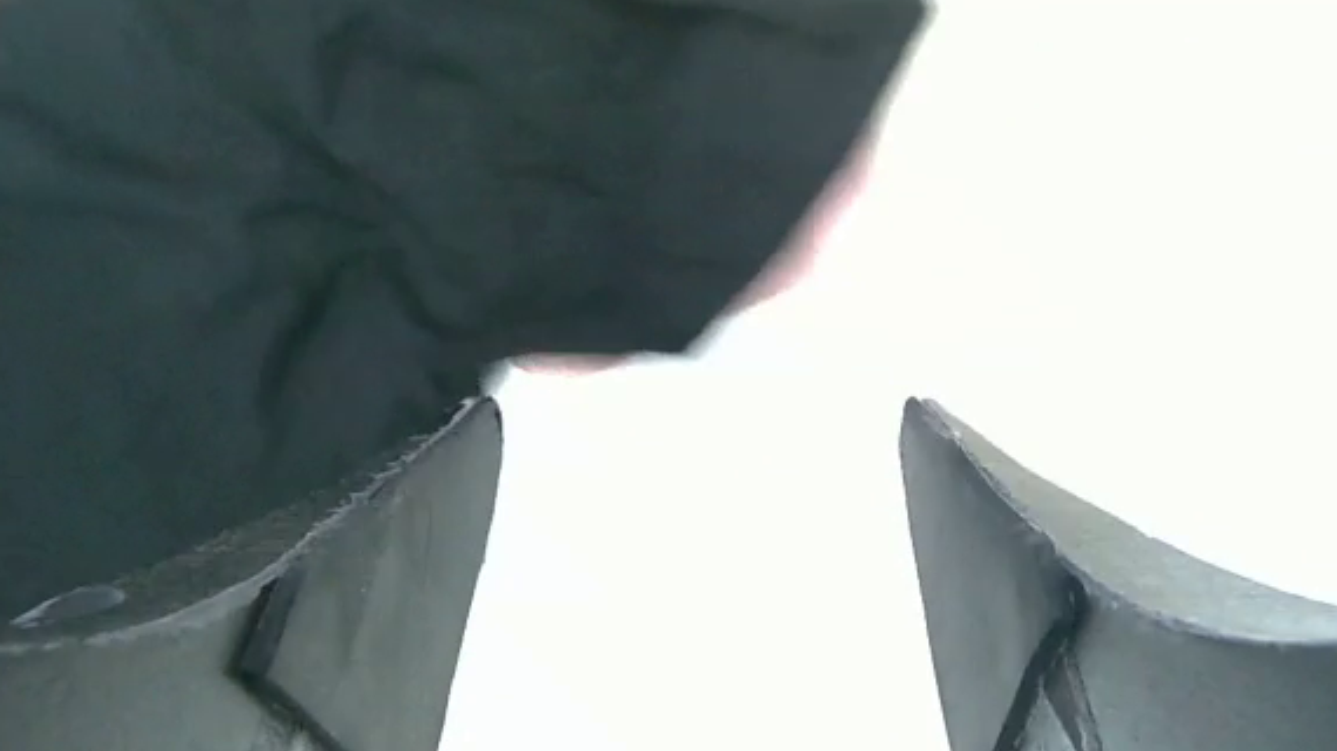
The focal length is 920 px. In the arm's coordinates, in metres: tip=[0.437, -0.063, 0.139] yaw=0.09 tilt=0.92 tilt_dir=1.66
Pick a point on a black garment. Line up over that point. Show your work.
Black garment: at (313, 172)
Going straight down, the gripper lands at: (719, 376)
Offset right in the image ≈ -0.111 m
Offset up in the image ≈ 0.056 m
Image right, in the arm's axes = (cos(yaw), sin(yaw)) = (cos(0.09), sin(0.09)) = (0.996, 0.090)
Image up, in the arm's axes = (-sin(yaw), cos(yaw)) = (-0.090, 0.996)
Move = offset right × image right + offset up × image up = -0.111 × (0.996, 0.090) + 0.056 × (-0.090, 0.996) = (-0.116, 0.046) m
Goal = tip + move = (0.437, -0.063) + (-0.116, 0.046) = (0.321, -0.017) m
Length of the move = √((-0.116)² + 0.046²) = 0.125 m
Already lined up (within 0.02 m)? 0.125 ≥ 0.02, so no
